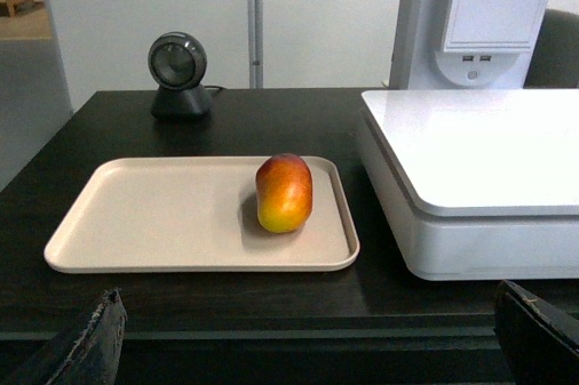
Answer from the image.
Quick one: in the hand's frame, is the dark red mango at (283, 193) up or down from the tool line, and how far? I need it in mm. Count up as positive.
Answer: -159
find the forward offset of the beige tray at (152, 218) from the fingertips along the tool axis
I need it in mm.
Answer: 343
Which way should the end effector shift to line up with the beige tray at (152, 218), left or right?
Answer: left
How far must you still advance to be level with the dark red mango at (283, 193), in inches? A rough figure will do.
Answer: 12
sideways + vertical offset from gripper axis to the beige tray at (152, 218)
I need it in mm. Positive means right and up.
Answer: -130, -208
